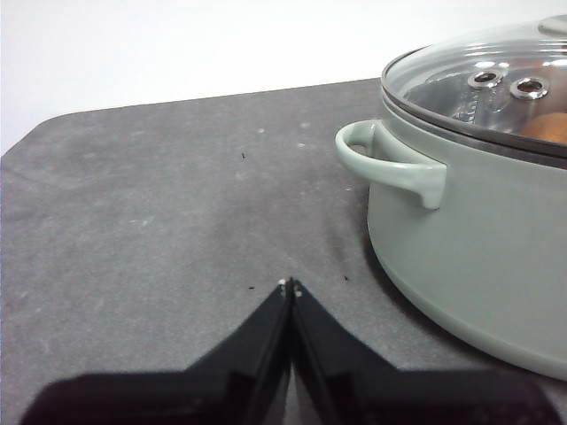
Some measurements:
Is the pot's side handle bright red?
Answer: No, it's pale grey-green.
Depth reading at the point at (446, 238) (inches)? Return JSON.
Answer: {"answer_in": 8.3}
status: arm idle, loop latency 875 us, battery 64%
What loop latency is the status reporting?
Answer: The loop latency is 875 us.
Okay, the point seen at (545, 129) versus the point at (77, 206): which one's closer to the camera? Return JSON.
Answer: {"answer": "point seen at (545, 129)"}
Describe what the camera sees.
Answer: A pale grey-green pot with a clear lid sits at the right of a dark grey surface, with a dark gripper at the bottom of the view and a plain white background.
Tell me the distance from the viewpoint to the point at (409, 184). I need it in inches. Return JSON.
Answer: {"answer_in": 7.8}
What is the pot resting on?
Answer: The pot is on the dark grey surface.
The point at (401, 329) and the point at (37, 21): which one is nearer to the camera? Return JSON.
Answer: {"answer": "point at (401, 329)"}
